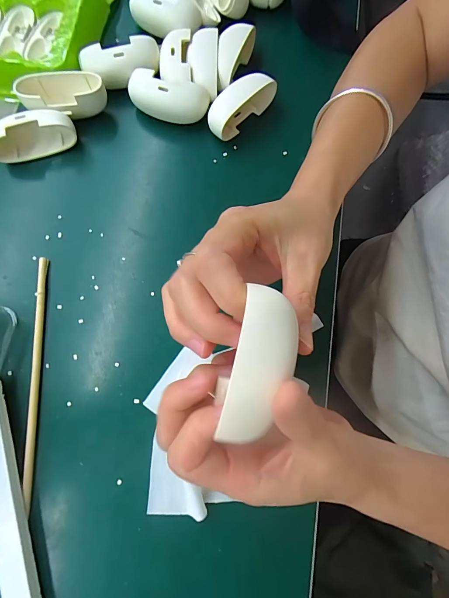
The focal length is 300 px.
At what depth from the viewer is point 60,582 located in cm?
19.5

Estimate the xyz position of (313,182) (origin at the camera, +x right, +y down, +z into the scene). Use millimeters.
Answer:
(56, -74, 191)

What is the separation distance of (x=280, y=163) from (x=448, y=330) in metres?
0.206

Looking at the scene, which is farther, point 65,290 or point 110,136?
point 110,136

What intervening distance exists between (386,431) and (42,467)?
376mm

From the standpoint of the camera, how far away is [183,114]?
10.24 inches

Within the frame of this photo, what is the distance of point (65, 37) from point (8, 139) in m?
0.102

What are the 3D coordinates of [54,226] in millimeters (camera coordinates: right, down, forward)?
(-140, -60, 247)

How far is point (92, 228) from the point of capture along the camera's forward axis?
0.812ft

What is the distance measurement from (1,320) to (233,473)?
0.201 metres

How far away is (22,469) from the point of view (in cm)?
20.4

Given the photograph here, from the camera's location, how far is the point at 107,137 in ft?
0.907

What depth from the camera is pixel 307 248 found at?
0.506ft

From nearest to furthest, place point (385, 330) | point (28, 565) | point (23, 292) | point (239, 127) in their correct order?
point (28, 565), point (23, 292), point (239, 127), point (385, 330)

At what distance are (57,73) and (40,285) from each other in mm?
176

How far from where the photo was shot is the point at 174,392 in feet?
0.459

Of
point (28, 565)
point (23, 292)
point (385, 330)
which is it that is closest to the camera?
point (28, 565)

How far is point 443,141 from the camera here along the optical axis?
888mm

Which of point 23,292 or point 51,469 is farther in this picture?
point 23,292

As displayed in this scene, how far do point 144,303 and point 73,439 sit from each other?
108 mm

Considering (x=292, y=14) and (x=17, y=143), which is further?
(x=292, y=14)

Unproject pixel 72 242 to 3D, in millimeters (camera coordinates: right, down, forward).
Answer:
(-124, -46, 245)

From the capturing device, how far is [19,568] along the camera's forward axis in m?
0.187
